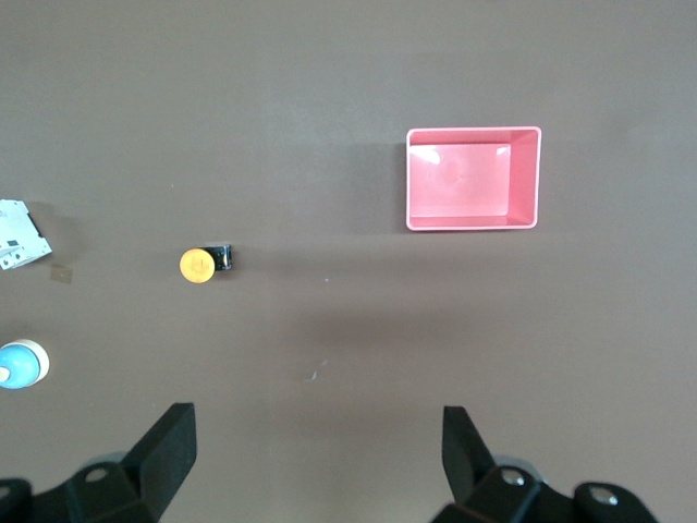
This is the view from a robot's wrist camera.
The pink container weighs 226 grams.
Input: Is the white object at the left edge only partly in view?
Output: Yes, the white object is cut off by the left edge of the photo.
Input: If I'm looking through this camera, how far away is the pink box at <474, 179>? Answer in inches. Number only.
Output: 20.6
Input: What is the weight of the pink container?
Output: The pink container weighs 226 grams.
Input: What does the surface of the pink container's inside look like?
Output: It looks smooth and glossy, with bright reflections of light.
Input: Tell me how far into the scene the yellow button at <200, 266> sits, measured from the camera. Answer in inches. Number only.
Output: 18.6
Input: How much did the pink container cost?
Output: The photo can't show what the pink container cost.
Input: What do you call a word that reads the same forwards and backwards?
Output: A palindrome
